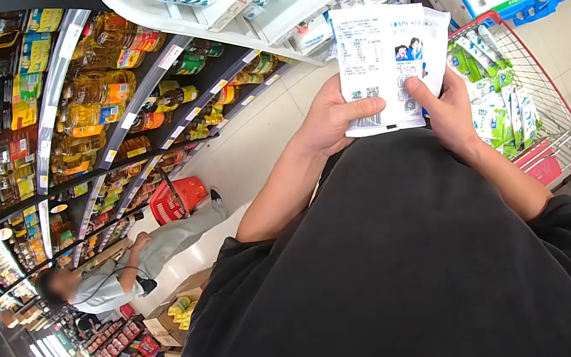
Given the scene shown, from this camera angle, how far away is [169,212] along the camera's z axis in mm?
2082

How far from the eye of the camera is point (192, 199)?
1991 mm

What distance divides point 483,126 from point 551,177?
34.2cm

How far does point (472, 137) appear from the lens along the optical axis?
0.273m

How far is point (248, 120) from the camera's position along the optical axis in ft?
5.777

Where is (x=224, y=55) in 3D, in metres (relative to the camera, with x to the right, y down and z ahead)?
(-0.295, -0.533, 1.066)

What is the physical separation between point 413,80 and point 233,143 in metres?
1.714

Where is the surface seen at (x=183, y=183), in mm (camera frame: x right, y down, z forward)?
(-828, 49, 2002)

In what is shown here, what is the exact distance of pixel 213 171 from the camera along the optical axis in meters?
2.039

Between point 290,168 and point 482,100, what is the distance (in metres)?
0.797

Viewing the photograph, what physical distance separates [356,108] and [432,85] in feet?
0.370

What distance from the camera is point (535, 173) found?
0.580 meters

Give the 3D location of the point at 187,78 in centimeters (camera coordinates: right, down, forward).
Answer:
(-49.1, -45.9, 114.3)

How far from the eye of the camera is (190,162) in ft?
6.700

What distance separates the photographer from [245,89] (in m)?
1.573

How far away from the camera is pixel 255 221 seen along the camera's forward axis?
403mm

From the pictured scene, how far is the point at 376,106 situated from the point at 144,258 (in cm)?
151.6

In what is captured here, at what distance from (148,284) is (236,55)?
1.371m
